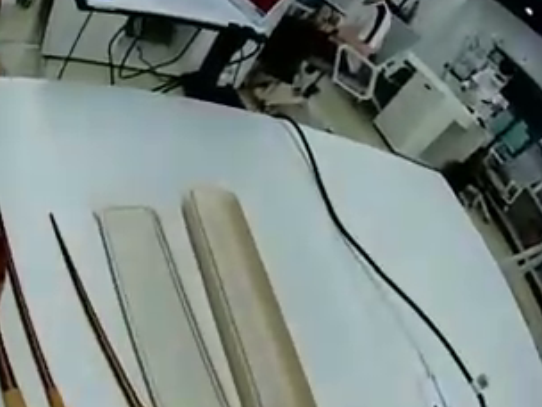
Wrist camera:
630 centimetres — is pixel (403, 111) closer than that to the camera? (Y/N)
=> Y
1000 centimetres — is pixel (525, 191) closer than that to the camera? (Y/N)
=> Y
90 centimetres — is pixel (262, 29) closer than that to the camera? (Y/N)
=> Y
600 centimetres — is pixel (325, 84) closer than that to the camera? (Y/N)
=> Y
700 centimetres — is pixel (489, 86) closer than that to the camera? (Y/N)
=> Y
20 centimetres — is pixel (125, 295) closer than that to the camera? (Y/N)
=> N
